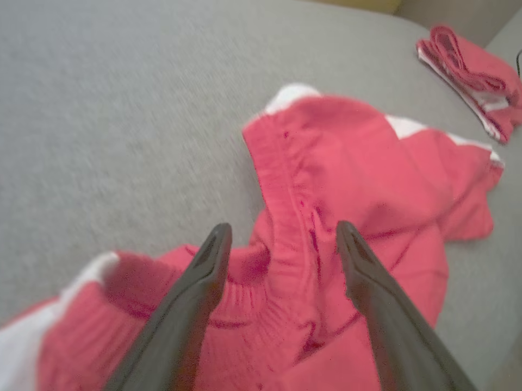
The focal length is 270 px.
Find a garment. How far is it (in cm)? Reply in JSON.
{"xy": [479, 75], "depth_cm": 31.7}
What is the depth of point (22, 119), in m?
0.14
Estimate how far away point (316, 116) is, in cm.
14.9
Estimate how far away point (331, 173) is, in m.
0.13
